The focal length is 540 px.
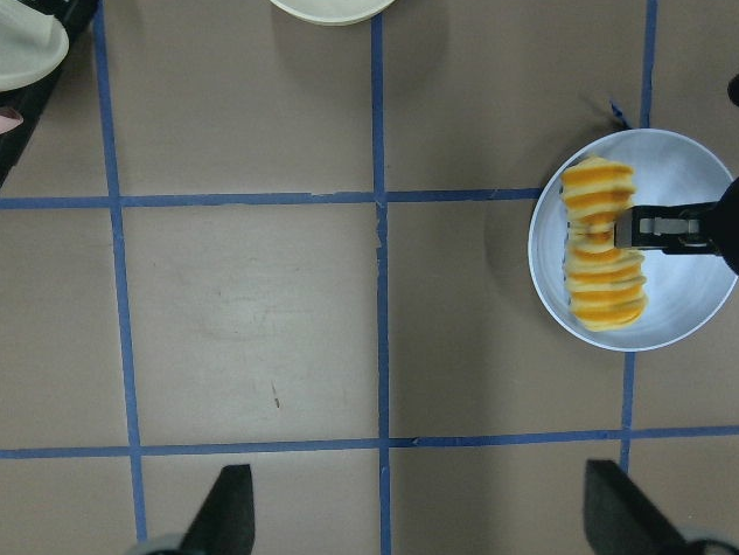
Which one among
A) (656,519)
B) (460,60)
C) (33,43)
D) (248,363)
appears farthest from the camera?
(248,363)

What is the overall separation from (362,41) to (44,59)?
0.253 metres

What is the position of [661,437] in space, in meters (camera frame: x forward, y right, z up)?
(0.541, 0.293, -0.161)

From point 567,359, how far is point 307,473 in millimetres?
279

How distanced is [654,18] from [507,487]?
18.19 inches

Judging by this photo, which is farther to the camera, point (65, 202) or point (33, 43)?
point (65, 202)

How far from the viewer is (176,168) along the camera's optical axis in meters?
0.488

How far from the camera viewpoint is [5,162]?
47.5 cm

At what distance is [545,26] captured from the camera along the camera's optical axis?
0.478 m

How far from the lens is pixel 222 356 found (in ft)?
1.689

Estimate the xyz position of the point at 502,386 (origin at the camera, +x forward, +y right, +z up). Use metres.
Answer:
(0.528, 0.130, -0.106)

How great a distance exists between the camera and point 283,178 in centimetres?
49.2

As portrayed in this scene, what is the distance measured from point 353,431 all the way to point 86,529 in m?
0.282

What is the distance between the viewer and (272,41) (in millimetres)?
473

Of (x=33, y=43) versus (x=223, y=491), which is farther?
(x=33, y=43)

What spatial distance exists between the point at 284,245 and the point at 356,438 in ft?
0.659

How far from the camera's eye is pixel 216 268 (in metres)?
0.502

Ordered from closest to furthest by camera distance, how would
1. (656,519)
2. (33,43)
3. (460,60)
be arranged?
(656,519) < (33,43) < (460,60)

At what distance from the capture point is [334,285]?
508 millimetres

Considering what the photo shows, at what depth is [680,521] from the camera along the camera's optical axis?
0.556 metres

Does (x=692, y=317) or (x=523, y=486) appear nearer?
(x=692, y=317)

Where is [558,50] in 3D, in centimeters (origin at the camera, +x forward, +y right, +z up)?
(48.2, 16.9, 20.2)

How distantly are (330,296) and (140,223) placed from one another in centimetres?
18.5
